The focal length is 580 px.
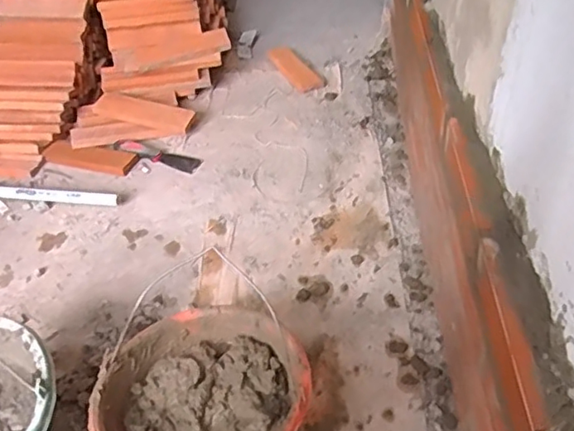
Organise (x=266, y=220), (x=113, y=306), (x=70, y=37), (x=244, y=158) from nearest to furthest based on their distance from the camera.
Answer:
1. (x=113, y=306)
2. (x=266, y=220)
3. (x=244, y=158)
4. (x=70, y=37)

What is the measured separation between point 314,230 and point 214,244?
0.188 metres

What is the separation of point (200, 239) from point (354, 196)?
31.6cm

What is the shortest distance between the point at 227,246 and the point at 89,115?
550 millimetres

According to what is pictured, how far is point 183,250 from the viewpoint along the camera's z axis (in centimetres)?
108.0

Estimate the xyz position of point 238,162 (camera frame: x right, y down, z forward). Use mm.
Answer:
(-104, -116, 1265)

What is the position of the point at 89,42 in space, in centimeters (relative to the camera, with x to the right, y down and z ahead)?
(-48.6, -42.4, 142.8)

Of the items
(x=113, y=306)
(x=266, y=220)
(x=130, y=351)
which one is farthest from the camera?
(x=266, y=220)

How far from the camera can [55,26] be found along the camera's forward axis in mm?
1434

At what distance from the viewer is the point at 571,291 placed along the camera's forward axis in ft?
1.690

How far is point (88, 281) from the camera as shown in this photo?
3.382 feet

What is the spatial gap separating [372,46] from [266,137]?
0.506m

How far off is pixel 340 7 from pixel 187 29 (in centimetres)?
67.4

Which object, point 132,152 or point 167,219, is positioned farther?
point 132,152

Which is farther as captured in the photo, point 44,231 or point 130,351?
point 44,231

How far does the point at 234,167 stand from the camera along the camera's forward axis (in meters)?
1.250

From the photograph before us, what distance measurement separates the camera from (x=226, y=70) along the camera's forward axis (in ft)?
5.238

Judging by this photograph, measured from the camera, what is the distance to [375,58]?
62.32 inches

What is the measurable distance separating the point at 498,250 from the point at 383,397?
0.983ft

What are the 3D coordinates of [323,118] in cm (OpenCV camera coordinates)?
(8.6, -22.8, 137.8)

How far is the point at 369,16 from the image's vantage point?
180.4 centimetres

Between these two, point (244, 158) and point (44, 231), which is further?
point (244, 158)

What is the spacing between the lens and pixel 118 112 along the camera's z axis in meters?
1.359
